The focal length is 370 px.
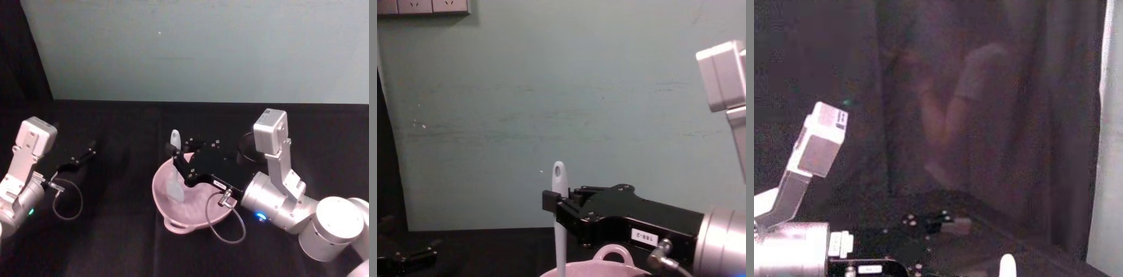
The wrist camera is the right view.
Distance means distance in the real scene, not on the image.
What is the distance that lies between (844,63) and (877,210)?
30.1 cm

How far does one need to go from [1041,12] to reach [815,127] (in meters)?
0.68

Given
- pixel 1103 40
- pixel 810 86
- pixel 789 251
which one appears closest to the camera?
pixel 789 251

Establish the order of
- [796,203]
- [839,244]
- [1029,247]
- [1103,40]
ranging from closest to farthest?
[796,203], [839,244], [1029,247], [1103,40]

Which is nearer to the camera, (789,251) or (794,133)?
(789,251)

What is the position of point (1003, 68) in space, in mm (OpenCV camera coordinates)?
(146, -155, 841)

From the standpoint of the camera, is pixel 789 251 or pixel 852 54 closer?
pixel 789 251

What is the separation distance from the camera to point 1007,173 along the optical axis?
898mm

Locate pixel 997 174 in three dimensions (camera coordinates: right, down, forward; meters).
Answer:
(0.144, 0.089, 0.898)

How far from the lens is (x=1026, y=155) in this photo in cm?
88.8

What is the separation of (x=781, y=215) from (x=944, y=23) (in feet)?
1.89

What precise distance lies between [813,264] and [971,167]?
0.58 metres

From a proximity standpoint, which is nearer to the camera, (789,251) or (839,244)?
(789,251)

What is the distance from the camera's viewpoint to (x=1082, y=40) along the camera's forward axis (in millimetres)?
823

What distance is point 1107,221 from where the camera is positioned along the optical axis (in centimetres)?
86.4

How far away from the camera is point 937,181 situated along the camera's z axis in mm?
889

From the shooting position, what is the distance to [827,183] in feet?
2.63

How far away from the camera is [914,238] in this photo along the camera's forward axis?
388 millimetres

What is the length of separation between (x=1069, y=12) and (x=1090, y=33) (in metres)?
0.07

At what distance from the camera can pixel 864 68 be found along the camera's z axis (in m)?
0.77

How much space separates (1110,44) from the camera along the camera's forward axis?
0.83 metres

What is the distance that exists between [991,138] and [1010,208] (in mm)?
188

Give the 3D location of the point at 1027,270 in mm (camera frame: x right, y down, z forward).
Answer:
(134, 200, 540)
